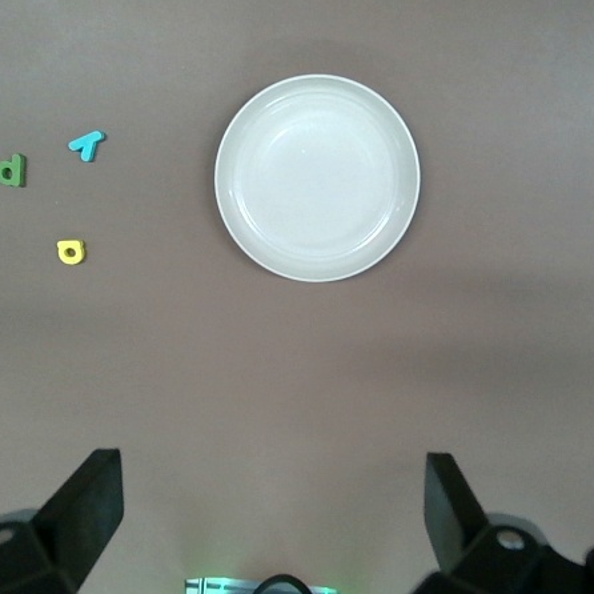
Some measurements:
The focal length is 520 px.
Query: Where along the depth axis is the beige plate, counting from the camera (millimeters)?
Result: The beige plate sits about 517 millimeters away.
Query: Quick check: width of the beige plate (millimeters)?
Result: The beige plate: about 198 millimeters.
